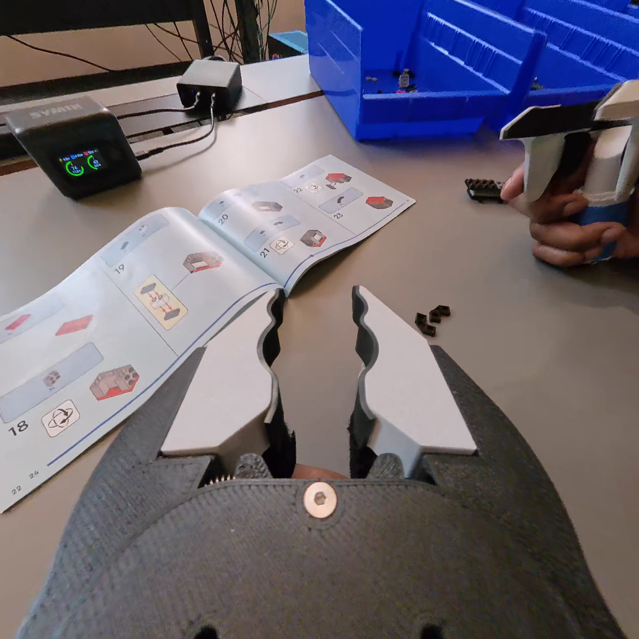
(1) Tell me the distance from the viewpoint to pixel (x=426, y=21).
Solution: approximately 45 centimetres
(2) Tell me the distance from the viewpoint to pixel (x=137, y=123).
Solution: approximately 35 centimetres
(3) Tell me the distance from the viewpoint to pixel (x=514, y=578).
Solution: approximately 4 centimetres
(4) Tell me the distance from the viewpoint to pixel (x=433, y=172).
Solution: approximately 33 centimetres
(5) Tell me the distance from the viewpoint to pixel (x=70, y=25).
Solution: approximately 131 centimetres
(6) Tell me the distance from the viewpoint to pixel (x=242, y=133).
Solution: approximately 35 centimetres
